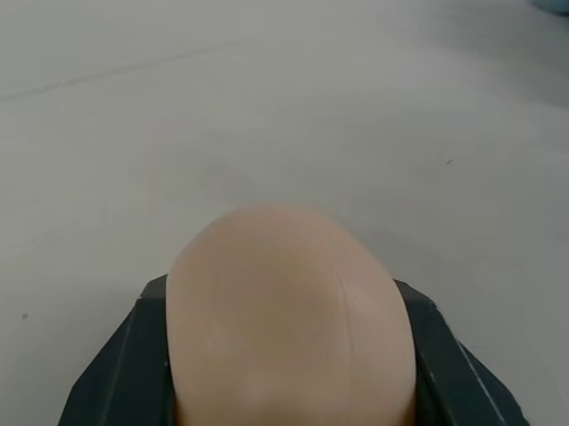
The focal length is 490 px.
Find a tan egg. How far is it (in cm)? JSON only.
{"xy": [291, 339], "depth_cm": 6.2}
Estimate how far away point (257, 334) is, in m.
0.063
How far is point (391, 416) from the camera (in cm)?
6.0
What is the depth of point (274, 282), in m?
0.066
